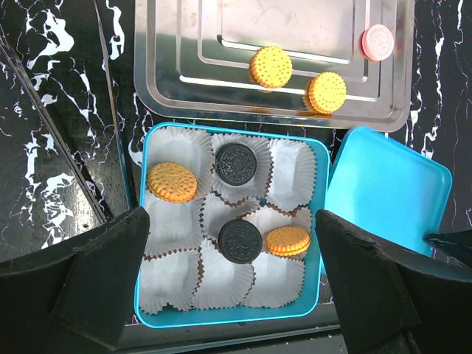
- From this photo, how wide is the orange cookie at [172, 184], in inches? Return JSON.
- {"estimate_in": 1.8}
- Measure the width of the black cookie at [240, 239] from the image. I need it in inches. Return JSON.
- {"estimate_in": 1.8}
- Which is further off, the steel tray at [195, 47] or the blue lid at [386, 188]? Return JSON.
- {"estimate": "blue lid"}
